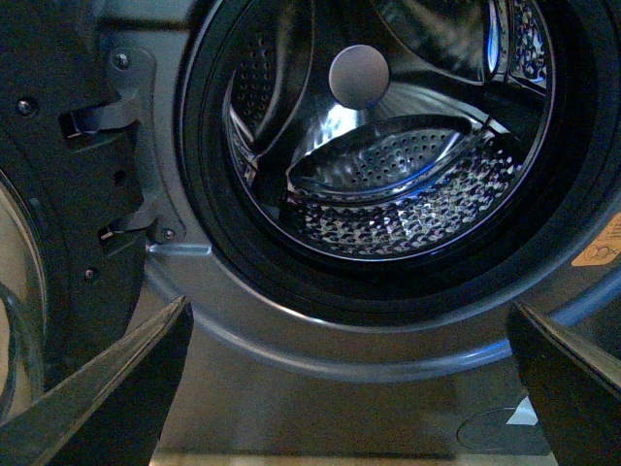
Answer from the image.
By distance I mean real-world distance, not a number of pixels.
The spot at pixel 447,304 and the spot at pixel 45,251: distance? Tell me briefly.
About 35.9 cm.
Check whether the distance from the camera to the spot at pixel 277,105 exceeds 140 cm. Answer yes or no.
No
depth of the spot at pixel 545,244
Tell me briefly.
36.6 cm, roughly.
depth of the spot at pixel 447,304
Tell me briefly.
About 40.8 cm.
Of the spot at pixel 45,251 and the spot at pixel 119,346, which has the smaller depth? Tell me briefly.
The spot at pixel 119,346, by the look of it.
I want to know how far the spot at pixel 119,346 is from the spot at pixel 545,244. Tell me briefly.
approx 39.1 cm
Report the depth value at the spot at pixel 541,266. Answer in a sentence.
The camera is 37.5 cm from the spot at pixel 541,266.
